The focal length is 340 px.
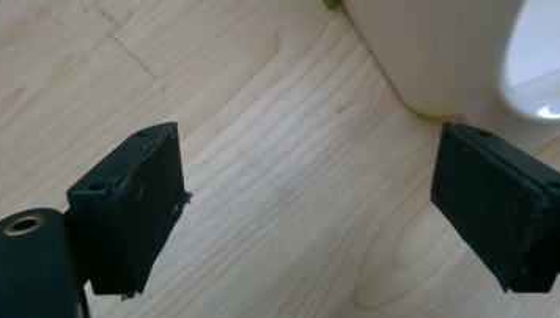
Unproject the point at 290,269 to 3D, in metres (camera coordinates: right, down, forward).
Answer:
(0.004, 0.045, 0.141)

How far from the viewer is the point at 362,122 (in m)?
0.165

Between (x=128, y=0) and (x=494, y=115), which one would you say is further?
(x=128, y=0)

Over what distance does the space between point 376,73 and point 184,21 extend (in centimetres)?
12.9

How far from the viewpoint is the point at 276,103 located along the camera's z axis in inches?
7.05

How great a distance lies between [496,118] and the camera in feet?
0.376

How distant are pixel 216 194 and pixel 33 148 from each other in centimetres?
11.6

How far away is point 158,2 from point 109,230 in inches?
8.38

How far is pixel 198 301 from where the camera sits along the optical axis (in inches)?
5.58

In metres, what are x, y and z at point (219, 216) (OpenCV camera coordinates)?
(-0.028, 0.026, 0.156)

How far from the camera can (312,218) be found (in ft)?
0.489

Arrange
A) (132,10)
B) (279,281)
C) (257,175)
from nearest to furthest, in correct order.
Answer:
1. (279,281)
2. (257,175)
3. (132,10)

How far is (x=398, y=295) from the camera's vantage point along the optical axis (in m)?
0.130

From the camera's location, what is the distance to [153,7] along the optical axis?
0.233m

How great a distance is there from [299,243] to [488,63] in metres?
0.096

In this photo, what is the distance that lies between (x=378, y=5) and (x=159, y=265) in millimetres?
154

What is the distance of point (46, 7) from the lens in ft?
0.832

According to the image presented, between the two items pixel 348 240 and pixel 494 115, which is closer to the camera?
pixel 494 115

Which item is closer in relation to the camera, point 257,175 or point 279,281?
point 279,281

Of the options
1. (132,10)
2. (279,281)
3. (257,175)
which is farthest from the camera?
(132,10)

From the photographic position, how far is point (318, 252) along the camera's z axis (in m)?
0.142

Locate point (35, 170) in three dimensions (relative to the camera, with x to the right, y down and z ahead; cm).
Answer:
(-13.3, 0.6, 18.6)

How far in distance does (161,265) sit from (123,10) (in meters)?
0.182
